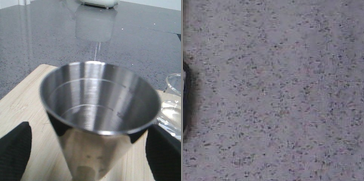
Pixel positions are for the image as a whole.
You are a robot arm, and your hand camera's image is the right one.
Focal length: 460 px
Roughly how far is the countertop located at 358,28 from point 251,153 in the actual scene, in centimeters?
approx. 16.4 centimeters
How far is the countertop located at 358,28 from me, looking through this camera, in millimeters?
approx. 418 millimeters
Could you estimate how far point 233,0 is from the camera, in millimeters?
approx. 443 millimeters
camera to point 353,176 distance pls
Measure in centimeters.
approx. 31.8 centimeters
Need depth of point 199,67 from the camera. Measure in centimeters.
approx. 38.4 centimeters
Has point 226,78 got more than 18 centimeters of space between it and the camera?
yep
